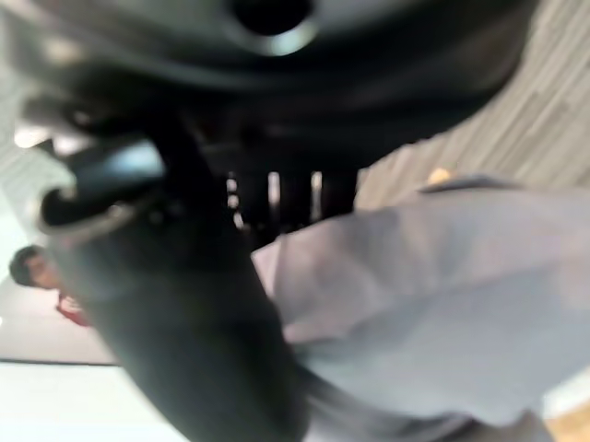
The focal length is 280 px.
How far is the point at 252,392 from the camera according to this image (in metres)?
0.062

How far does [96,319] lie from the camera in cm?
5.4

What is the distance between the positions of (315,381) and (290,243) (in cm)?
4.0

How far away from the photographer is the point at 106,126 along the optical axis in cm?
5.0

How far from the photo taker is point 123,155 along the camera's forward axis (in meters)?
0.048

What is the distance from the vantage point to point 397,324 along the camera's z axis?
76mm

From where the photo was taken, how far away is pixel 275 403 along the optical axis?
0.214 ft

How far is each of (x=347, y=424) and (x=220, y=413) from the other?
0.048m

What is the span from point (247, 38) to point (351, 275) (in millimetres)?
61

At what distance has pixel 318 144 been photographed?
0.066 metres

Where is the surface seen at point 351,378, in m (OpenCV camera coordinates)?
(0.016, 0.042, 0.079)

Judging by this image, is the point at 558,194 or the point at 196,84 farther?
the point at 558,194

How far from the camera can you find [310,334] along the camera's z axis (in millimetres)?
74

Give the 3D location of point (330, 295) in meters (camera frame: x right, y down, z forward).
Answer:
(0.010, 0.018, 0.077)

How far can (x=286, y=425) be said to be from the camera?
6.9 cm

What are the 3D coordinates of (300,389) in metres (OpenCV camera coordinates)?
(0.001, 0.041, 0.072)

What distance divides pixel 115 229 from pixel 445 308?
8.1 cm

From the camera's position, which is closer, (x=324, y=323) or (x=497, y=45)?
(x=497, y=45)

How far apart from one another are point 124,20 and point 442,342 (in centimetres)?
9.6

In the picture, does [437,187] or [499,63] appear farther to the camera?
[437,187]

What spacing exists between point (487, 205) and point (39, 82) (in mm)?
109
